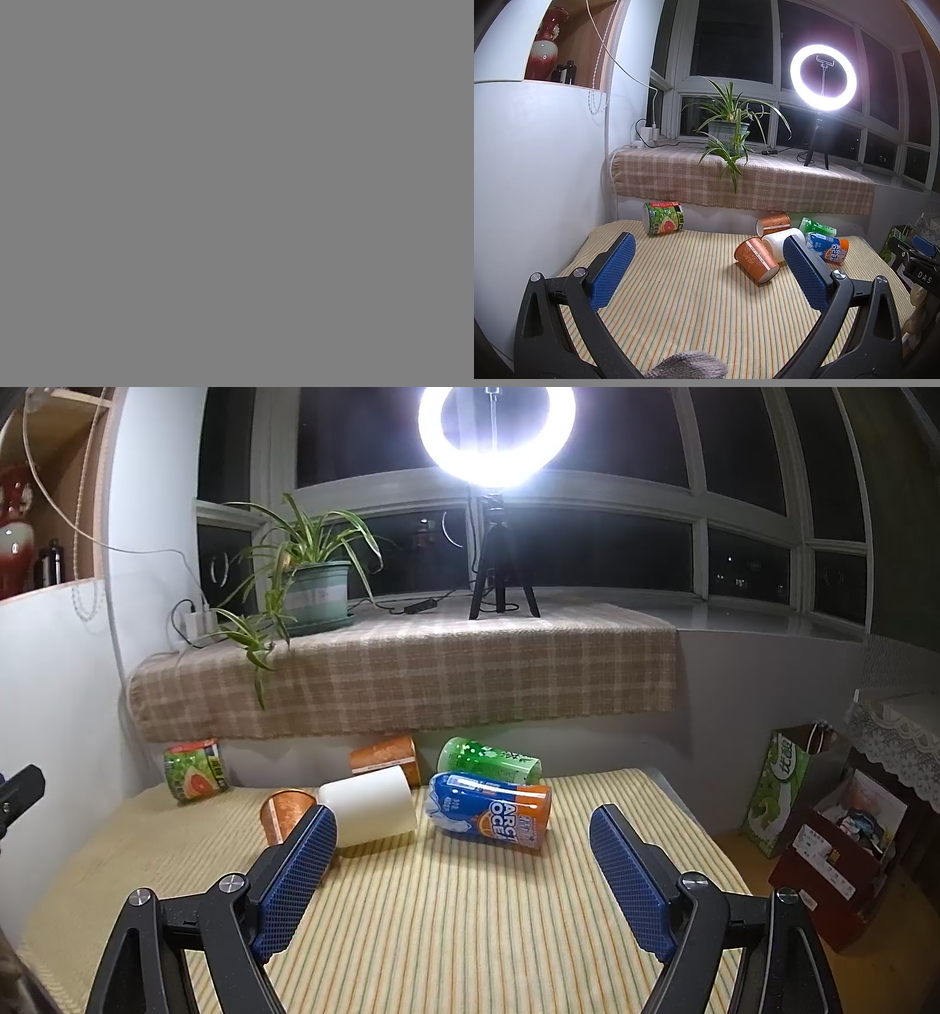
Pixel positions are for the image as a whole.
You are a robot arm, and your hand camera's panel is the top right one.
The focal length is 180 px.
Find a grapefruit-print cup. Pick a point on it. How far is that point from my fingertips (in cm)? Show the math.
Where the fingertips would meet: pixel (707, 230), depth ≈ 13.1 cm
Grapefruit-print cup: pixel (663, 218), depth ≈ 43.2 cm
Ahead = object depth - fingertip depth = 43.2 - 13.1 = 30.1 cm
Right of the fingertips ≈ -10.8 cm
Down from the fingertips ≈ 5.0 cm
Distance = √(ahead² + right² + down²) = √(30.1² + (-10.8)² + 5.0²) = 32.4 cm
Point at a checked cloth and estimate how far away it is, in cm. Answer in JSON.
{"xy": [745, 181], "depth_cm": 48.8}
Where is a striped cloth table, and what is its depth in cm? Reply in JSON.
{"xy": [692, 292], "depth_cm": 28.7}
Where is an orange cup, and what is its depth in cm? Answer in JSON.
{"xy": [756, 259], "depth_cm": 31.4}
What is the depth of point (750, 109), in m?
1.146
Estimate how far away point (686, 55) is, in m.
1.017
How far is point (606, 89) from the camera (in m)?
0.432
